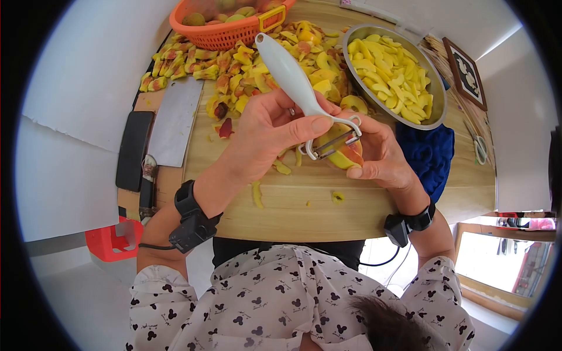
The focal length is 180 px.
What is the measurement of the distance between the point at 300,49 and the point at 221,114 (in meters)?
0.17

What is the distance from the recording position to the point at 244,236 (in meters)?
0.27

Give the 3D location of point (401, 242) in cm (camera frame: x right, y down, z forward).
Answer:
(19.5, 12.3, 25.1)

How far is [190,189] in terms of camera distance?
0.20 metres

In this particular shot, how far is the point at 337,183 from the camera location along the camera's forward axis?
28.9 centimetres

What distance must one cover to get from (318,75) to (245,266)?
37.6 centimetres

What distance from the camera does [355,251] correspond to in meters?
0.49

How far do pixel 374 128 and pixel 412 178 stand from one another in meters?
0.10

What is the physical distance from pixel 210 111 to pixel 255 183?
143 mm

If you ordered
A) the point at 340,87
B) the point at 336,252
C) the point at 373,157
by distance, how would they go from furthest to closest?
the point at 336,252, the point at 340,87, the point at 373,157

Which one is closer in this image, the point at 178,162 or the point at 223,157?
the point at 223,157

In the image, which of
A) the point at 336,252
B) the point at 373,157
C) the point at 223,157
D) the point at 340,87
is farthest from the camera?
the point at 336,252

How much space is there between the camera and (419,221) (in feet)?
0.76

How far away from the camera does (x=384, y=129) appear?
196mm

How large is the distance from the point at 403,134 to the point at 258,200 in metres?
0.28

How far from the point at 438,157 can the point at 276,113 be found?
0.31 metres

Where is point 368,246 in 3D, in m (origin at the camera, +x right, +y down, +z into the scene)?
(0.523, 0.500, 1.041)

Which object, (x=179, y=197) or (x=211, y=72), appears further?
(x=211, y=72)

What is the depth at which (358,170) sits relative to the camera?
0.609ft

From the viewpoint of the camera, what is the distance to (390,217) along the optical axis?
26.1 cm

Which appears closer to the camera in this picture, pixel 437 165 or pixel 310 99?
pixel 310 99

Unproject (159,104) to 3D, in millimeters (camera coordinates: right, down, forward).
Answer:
(-268, -138, 279)

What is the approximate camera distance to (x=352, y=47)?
258 mm
